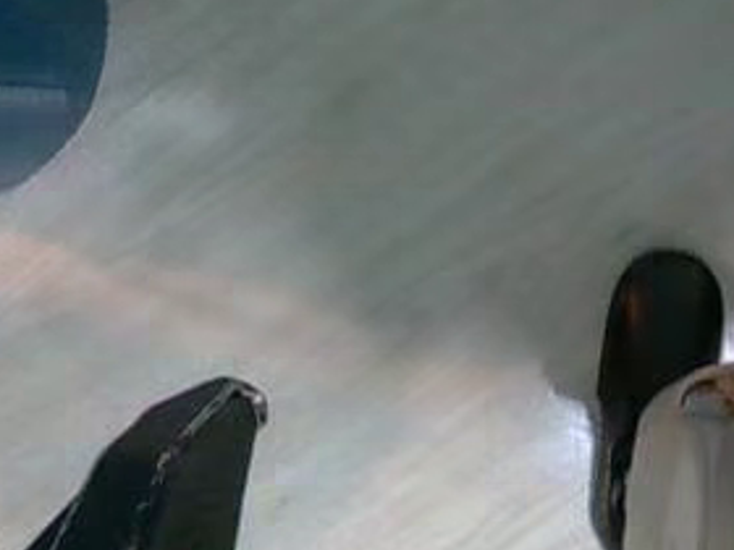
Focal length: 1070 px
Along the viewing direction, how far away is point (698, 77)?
Point (698, 77) appears at a camera distance of 593 mm.
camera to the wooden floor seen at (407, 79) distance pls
The range from the camera to the wooden floor seen at (407, 79) is 614 mm.
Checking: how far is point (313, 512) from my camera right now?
Looking through the camera, point (313, 512) is about 666 mm away.
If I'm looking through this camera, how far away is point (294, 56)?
Seen from the camera, point (294, 56) lies at a depth of 619 mm.
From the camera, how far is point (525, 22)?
In this image, the depth of point (525, 22) is roughly 601 mm.
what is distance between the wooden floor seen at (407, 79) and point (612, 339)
The Euclidean distance from the wooden floor seen at (407, 79) to point (612, 339) measures 192 mm.
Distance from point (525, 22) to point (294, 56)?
The vector from point (294, 56) to point (525, 22) has a length of 134 mm.
